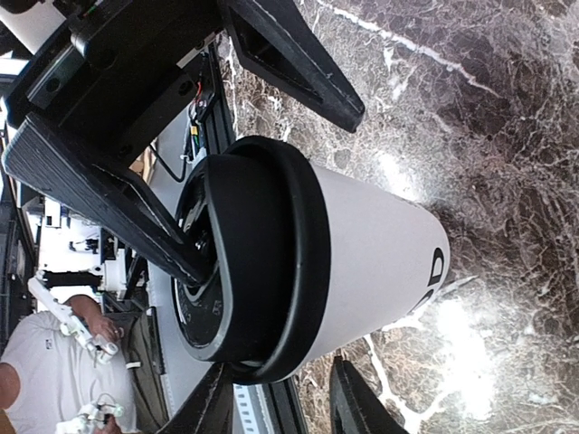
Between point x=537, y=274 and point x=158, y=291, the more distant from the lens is point x=158, y=291.
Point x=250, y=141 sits 4 inches from the camera.
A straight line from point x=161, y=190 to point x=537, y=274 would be 26 inches long.
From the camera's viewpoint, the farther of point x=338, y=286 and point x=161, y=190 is point x=161, y=190.
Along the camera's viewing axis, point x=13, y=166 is 3 inches out.
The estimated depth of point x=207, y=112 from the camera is 17 inches.
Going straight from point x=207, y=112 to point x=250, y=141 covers 15 inches.
